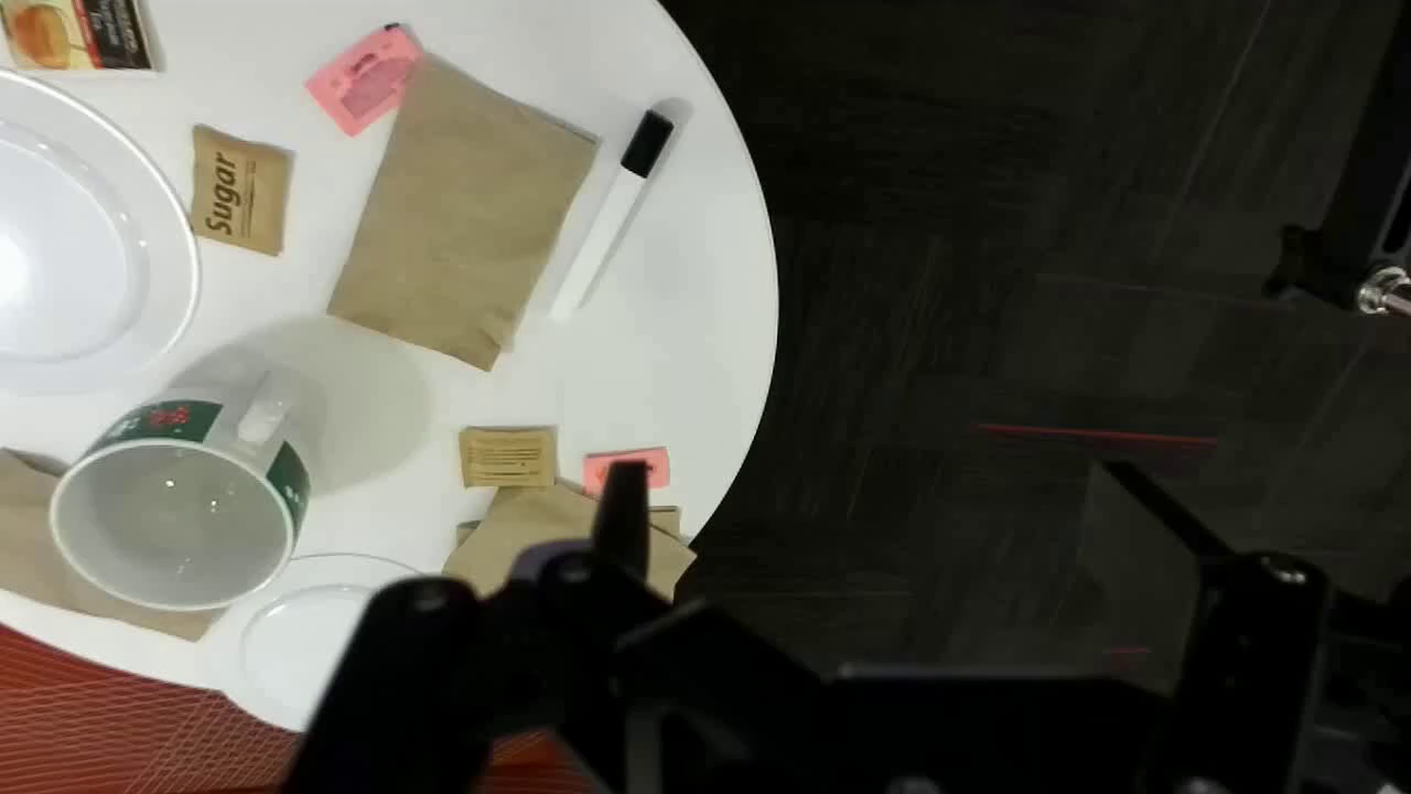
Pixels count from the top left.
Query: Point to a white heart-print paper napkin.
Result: can't see any white heart-print paper napkin
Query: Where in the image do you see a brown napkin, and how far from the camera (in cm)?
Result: column 458, row 215, 48.3 centimeters
